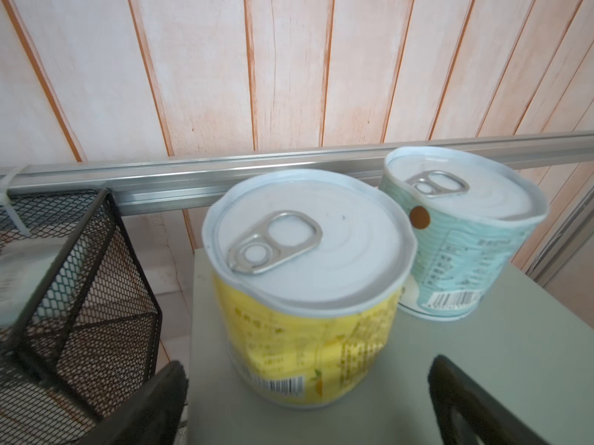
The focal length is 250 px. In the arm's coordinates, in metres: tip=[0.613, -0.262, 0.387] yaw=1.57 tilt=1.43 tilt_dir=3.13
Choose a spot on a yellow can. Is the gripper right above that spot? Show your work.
Yellow can: at (305, 308)
Spot straight below the gripper: (304, 374)
Offset right in the picture ≈ -0.001 m
Offset up in the picture ≈ -0.005 m (as if seen from straight overhead; perspective puts the point's pixel above the landing spot)
Picture right, in the arm's axes = (cos(yaw), sin(yaw)) = (cos(1.57), sin(1.57)) = (0.001, 1.000)
Picture up, in the arm's axes = (-sin(yaw), cos(yaw)) = (-1.000, 0.001)
Move = offset right * picture right + offset up * picture up = -0.001 * (0.001, 1.000) + (-0.005) * (-1.000, 0.001) = (0.005, -0.001) m
Target = tip + move = (0.613, -0.262) + (0.005, -0.001) = (0.618, -0.263) m
Length of the move = sqrt(0.005^2 + (-0.001)^2) = 0.005 m
Lined up (within 0.02 m)? 0.005 < 0.02, so yes
